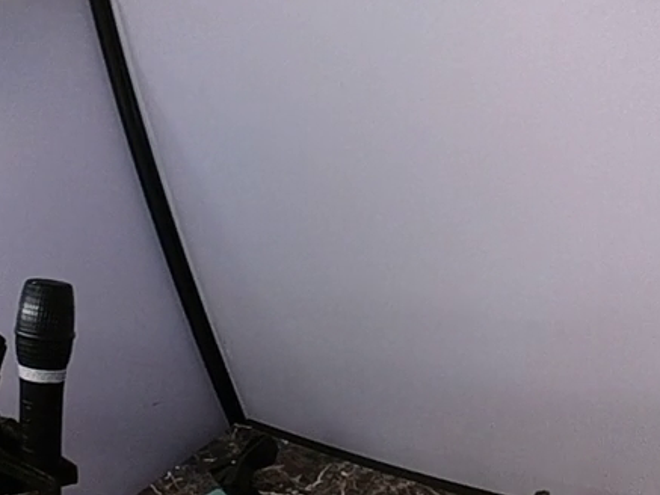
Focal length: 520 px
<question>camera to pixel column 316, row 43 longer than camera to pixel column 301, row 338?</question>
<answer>nope</answer>
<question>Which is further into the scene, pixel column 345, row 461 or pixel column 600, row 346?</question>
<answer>pixel column 345, row 461</answer>
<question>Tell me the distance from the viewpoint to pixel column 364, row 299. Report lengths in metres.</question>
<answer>0.714 metres</answer>
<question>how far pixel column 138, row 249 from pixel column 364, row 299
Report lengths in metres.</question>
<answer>0.468 metres</answer>
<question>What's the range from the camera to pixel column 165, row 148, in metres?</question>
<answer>0.899 metres</answer>
